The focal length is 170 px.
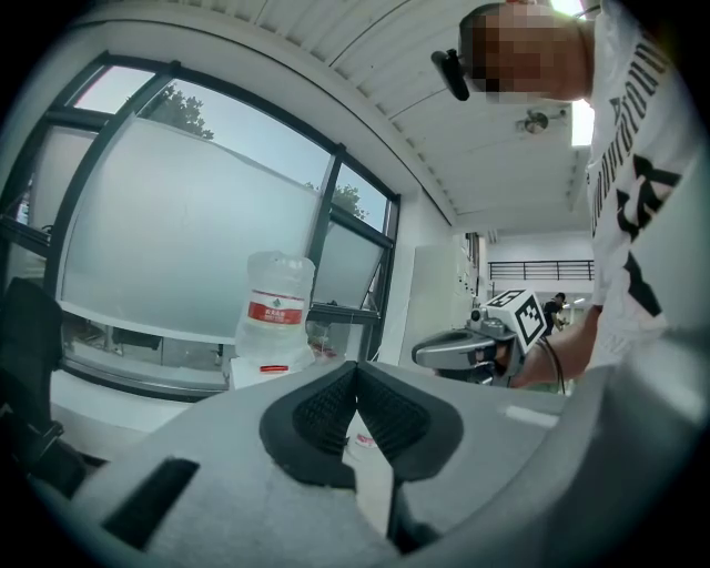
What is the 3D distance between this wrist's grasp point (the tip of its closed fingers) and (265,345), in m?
0.569

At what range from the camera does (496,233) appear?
20.194ft

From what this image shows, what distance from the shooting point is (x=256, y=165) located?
37.93 inches

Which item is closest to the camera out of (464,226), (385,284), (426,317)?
(426,317)

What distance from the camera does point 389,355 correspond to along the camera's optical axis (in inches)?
61.26

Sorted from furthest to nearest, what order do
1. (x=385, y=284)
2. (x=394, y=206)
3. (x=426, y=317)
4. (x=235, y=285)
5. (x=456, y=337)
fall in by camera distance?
(x=394, y=206), (x=385, y=284), (x=426, y=317), (x=235, y=285), (x=456, y=337)

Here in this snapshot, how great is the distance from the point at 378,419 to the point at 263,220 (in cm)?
125.6

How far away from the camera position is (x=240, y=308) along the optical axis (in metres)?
0.950

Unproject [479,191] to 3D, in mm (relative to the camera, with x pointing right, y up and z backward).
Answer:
(1727, 1238, -1851)

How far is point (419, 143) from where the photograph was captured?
1.450 meters

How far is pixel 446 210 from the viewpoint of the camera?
228.1 cm

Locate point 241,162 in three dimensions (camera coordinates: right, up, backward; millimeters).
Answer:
(-793, 822, -889)

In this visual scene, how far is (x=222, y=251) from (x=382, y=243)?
1432mm

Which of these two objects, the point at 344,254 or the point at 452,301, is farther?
the point at 344,254

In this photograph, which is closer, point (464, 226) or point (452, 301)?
point (452, 301)

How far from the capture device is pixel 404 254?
174.9 centimetres

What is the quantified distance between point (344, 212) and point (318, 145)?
28.03 inches

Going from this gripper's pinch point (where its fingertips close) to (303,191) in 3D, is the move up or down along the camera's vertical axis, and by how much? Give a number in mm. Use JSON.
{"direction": "up", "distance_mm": 766}

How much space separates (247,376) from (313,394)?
2.148 ft

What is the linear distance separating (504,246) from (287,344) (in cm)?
903.9

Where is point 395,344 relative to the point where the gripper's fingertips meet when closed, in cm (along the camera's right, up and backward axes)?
(38.2, -57.2, -143.5)

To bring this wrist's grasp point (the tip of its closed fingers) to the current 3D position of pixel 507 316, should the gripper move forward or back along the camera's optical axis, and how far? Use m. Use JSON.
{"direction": "forward", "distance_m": 0.069}

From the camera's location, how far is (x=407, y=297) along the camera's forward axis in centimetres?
159.0

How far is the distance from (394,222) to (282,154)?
136.6cm

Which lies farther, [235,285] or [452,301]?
[452,301]

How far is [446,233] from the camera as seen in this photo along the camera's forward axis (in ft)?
7.914

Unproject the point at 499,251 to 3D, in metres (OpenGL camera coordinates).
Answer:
(6.536, 1.316, -6.155)
